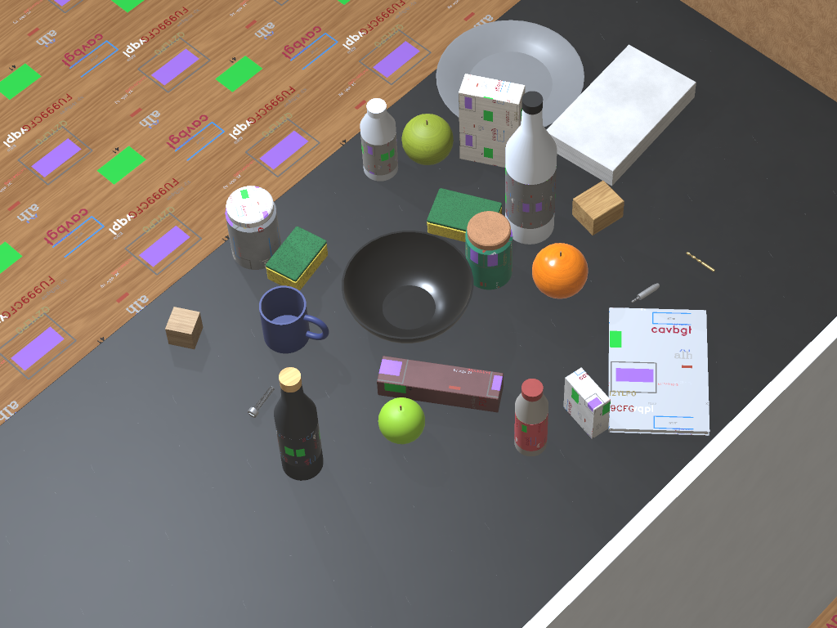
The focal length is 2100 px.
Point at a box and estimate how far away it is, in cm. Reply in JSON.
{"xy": [620, 114], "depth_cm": 331.4}
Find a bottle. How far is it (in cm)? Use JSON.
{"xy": [378, 141], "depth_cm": 322.1}
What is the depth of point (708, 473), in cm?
260.2
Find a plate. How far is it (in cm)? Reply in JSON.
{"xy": [514, 62], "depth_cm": 342.7}
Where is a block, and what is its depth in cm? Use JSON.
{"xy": [597, 208], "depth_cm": 320.8}
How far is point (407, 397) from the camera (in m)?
3.070
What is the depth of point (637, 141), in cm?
328.3
